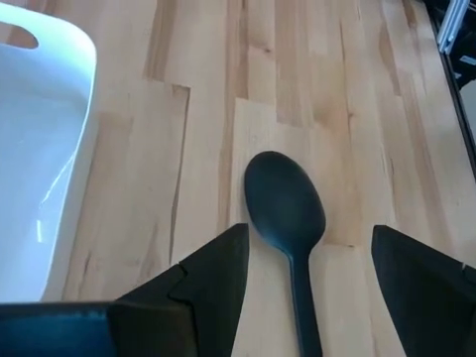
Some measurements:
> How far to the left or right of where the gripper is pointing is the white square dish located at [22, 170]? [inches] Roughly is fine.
8 inches to the left
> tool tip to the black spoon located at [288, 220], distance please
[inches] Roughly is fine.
6 inches
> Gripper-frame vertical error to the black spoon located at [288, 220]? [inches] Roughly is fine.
3 inches down
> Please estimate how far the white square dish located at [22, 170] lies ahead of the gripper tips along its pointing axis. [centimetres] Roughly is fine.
12 centimetres
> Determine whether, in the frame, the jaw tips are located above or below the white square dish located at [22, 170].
below
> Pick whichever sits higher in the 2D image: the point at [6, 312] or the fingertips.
the fingertips
